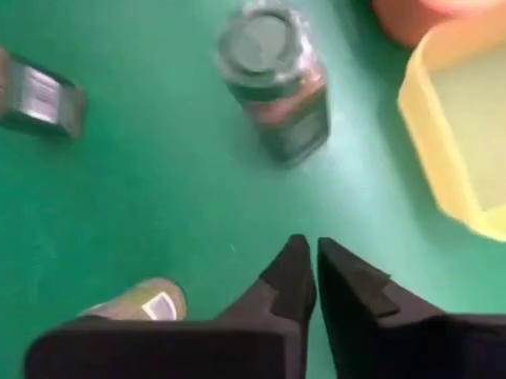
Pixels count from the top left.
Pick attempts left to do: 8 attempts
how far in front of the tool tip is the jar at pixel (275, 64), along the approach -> roughly 5.9 centimeters
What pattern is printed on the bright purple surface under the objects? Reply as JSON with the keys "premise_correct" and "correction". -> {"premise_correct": false, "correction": "The surface is green, not purple, and it looks plain."}
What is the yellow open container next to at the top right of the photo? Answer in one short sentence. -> It is next to a reddish-orange object.
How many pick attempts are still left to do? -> 8 attempts
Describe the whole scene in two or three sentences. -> A camera looks down at a green surface with several objects spread across it, including a shiny container, a yellow open container and a few items that are only partly in view. The dark jaws of a gripper reach in from the bottom edge. The picture is somewhat blurry.
